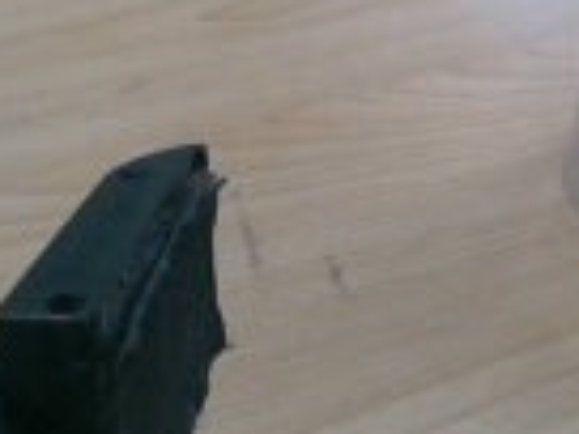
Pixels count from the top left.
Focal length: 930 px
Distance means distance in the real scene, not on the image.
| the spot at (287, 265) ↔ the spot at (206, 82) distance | 3.1 inches |
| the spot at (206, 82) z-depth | 12.3 inches |
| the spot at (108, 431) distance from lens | 2.9 inches |
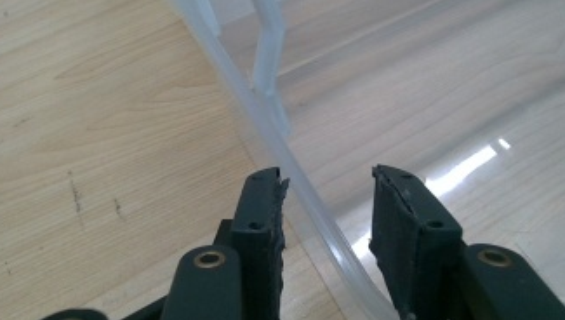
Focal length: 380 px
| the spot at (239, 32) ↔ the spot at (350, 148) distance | 4.8 inches |
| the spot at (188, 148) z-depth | 9.0 inches |
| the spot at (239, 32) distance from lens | 10.8 inches |
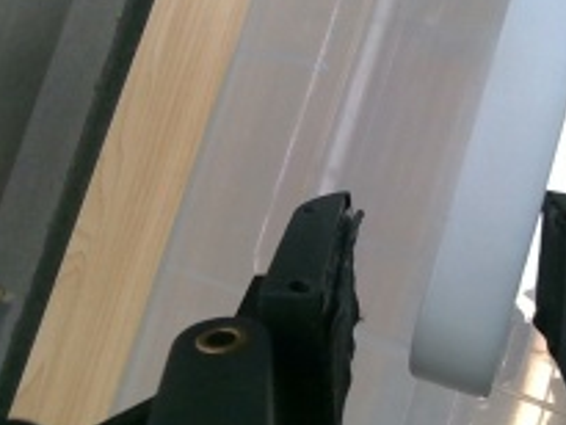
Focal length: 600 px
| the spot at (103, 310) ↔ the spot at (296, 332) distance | 15.2 inches |
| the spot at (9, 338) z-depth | 57.3 inches |
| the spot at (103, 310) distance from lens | 17.4 inches |
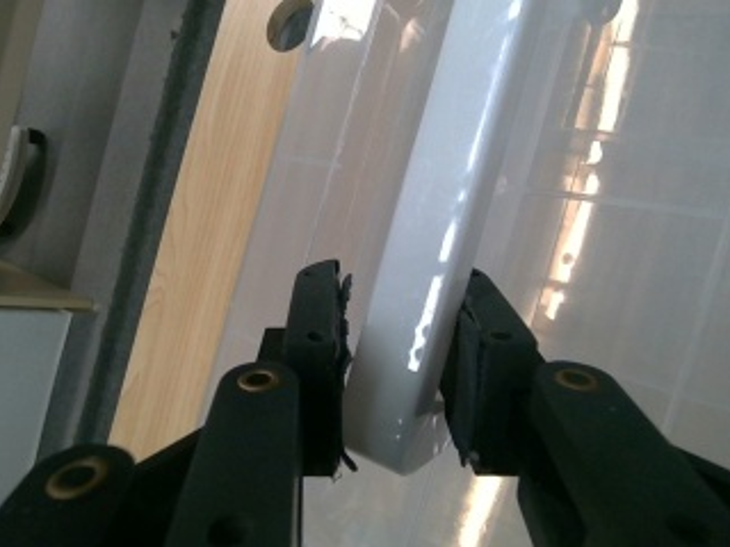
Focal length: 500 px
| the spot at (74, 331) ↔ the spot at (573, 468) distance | 61.5 inches |
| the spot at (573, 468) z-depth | 2.3 inches |
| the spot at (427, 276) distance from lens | 3.5 inches |
